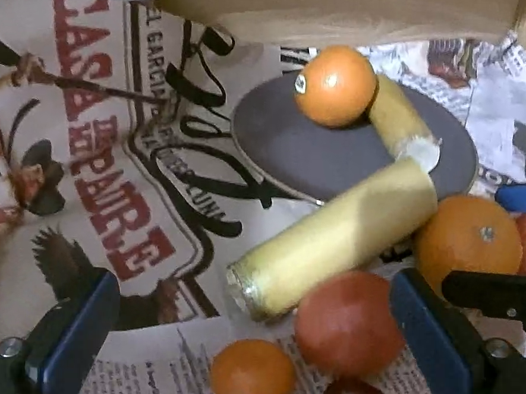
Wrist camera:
Query: If one arm comes in from the left edge of the photo and another from the right, which arm is farther from the red tomato-like fruit at (345,326), left or right?
Result: left
Query: Pulled directly away from the camera, would the red tomato-like fruit at (345,326) lead the way ahead of the small orange at (335,87)?
Result: no
